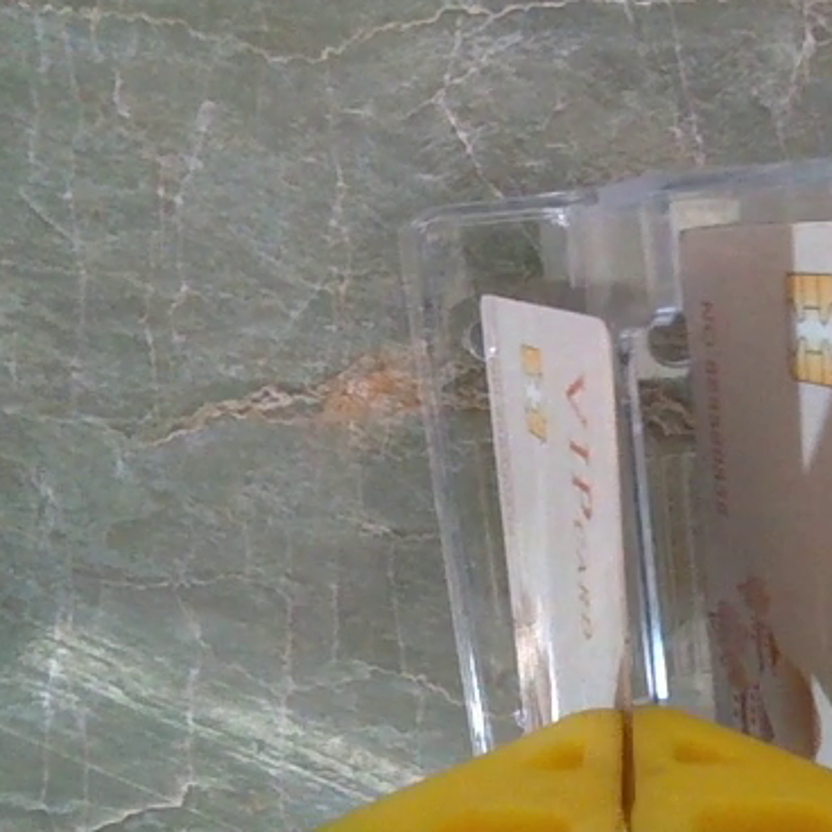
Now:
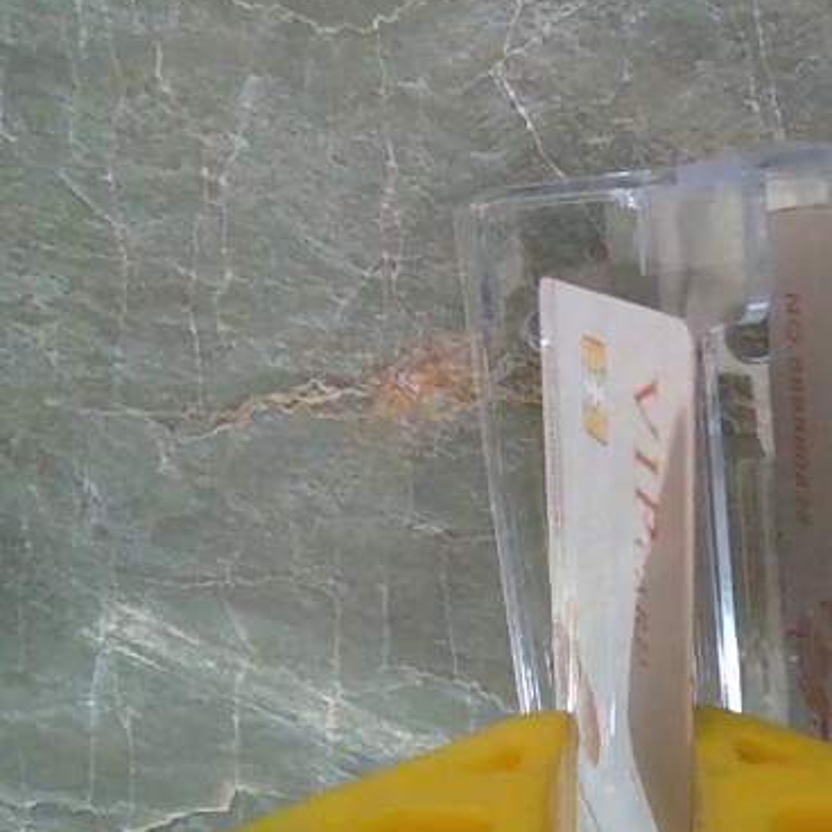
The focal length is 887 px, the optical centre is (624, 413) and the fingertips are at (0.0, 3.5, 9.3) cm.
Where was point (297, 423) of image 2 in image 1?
[250, 429]
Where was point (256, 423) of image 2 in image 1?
[210, 429]
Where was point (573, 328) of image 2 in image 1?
[512, 338]
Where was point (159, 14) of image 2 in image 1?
[118, 43]
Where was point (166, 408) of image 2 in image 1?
[122, 415]
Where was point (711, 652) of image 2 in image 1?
[642, 637]
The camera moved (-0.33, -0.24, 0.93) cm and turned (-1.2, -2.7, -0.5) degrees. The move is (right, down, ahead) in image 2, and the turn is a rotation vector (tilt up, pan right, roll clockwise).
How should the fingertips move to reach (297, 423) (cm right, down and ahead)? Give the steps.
Match in image 1: (250, 429)
Lens distortion: small
With the camera's turn undone = (250, 429) rotated by (1.2, 2.7, 0.5) degrees = (298, 407)
Disparity in y = 407 - 423 = -16 px
Pixels from centre = 407 - 413 = -6 px
Depth = (focal length × move down - pixels from centre × move ahead) / disparity = (887 × (-0.24) - (-6) × 0.93) / (-16) = (-212.88 - (-5.58)) / (-16) = -207.3 / (-16) = 13.0 cm
Right of the camera = (x - centre x) × depth / focal length = (297 - 624) × 13.0 / 887 = -4.8 cm
Down from the camera = (y - centre y) × depth / focal length = (423 - 413) × 13.0 / 887 = 0.1 cm
Offset = (right, down, depth) - fingertips = (-4.8, 0.1, 13.0) - (0.0, 3.5, 9.3) = (-4.8, -3.4, 3.7) cm
Between the fingers? no
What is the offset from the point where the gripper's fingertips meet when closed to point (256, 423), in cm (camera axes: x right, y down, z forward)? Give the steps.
Match in image 1: (210, 429)
Lens distortion: small
With the camera's turn undone = (210, 429) rotated by (1.2, 2.7, 0.5) degrees = (260, 407)
Disparity in y = 407 - 423 = -16 px
Pixels from centre = 407 - 413 = -6 px
Depth = (focal length × move down - pixels from centre × move ahead) / disparity = (887 × (-0.24) - (-6) × 0.93) / (-16) = (-212.88 - (-5.58)) / (-16) = -207.3 / (-16) = 13.0 cm
Right of the camera = (x - centre x) × depth / focal length = (256 - 624) × 13.0 / 887 = -5.4 cm
Down from the camera = (y - centre y) × depth / focal length = (423 - 413) × 13.0 / 887 = 0.1 cm
Offset = (right, down, depth) - fingertips = (-5.4, 0.1, 13.0) - (0.0, 3.5, 9.3) = (-5.4, -3.4, 3.7) cm
Between the fingers? no
